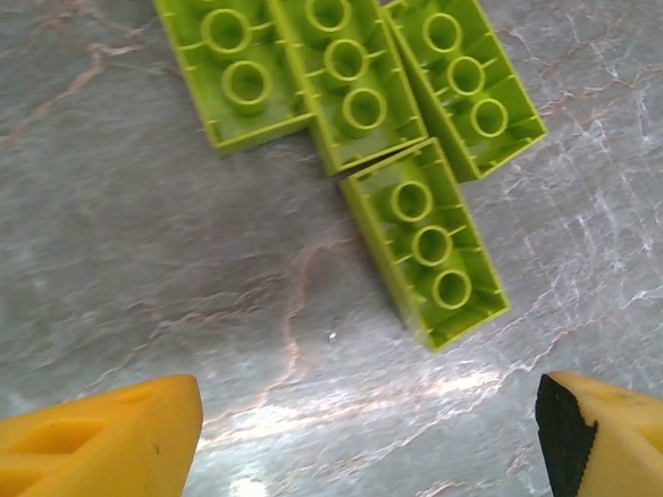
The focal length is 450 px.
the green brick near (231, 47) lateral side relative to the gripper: Left.
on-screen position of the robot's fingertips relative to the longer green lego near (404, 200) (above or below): Below.
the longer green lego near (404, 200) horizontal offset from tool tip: Right by 0.013 metres.
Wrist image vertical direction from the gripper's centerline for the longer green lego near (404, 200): Up.
